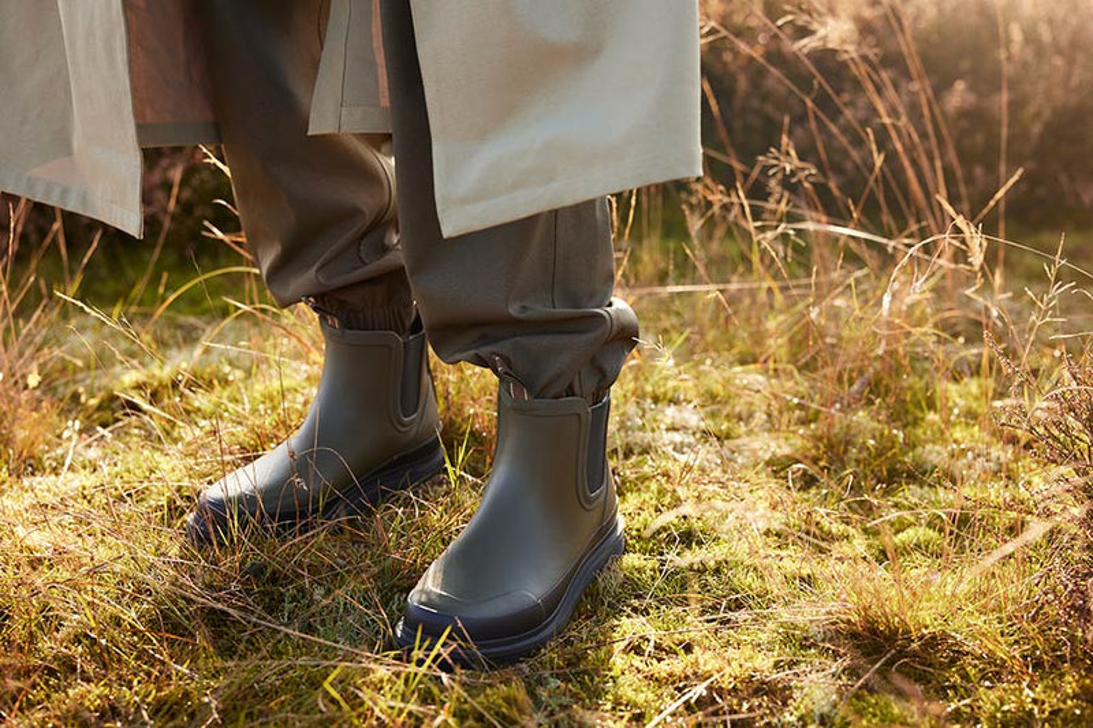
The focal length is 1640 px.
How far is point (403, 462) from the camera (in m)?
1.754
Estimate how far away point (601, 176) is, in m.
1.307
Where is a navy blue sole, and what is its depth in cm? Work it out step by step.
Position in the image: (534, 635)
Opposite edges: (417, 657), (625, 548)
Size in the image = sqrt((625 - 417)^2 + (657 - 548)^2) = 235 px
Physical size ≈ 21.0 cm
Distance = focal length * physical size / size in the image = 1640 * 21.0 / 235 = 146.6 cm
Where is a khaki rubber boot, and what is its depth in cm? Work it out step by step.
Position in the image: (522, 537)
Opposite edges: (457, 663), (604, 398)
Size in the image = sqrt((604 - 457)^2 + (663 - 398)^2) = 303 px
Physical size ≈ 27.8 cm
Distance = focal length * physical size / size in the image = 1640 * 27.8 / 303 = 150.5 cm
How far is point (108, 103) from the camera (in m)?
1.484
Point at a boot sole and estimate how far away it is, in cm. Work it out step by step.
Position in the image: (331, 507)
Opposite edges: (189, 540), (443, 463)
Size in the image = sqrt((443 - 189)^2 + (540 - 463)^2) = 265 px
Physical size ≈ 27.5 cm
Distance = focal length * physical size / size in the image = 1640 * 27.5 / 265 = 170.2 cm
